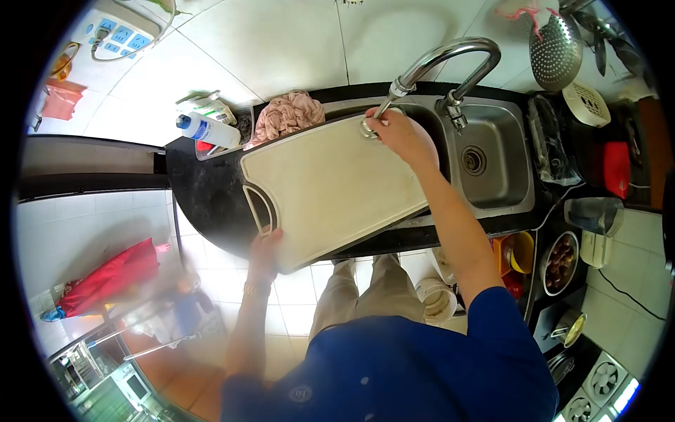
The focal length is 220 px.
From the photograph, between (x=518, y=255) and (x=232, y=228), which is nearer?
(x=232, y=228)

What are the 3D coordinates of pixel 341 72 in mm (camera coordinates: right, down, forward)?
(-20, -363, 450)

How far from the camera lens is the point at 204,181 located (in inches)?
23.05

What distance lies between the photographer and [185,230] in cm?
147.0

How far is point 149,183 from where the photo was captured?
4.505 feet

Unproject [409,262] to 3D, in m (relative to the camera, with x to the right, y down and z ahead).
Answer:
(0.426, 0.311, 1.473)

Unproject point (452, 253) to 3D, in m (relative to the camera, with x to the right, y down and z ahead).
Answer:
(0.180, 0.061, 0.343)

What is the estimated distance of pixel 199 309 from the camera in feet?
4.606

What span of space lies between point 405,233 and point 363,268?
0.835 metres

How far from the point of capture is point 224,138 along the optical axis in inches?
19.78

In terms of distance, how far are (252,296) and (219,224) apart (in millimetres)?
322

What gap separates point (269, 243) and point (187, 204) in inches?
17.10

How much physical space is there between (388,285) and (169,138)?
981mm

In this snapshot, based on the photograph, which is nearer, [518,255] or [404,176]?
[404,176]

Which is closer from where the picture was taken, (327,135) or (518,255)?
(327,135)

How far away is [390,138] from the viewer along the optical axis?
39.7 cm

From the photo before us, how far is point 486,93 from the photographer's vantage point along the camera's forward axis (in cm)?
53.4

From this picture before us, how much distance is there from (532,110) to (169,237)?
2506mm

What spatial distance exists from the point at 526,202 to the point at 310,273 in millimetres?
1324

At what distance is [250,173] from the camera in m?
0.448

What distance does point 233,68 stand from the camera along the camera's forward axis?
1.133ft
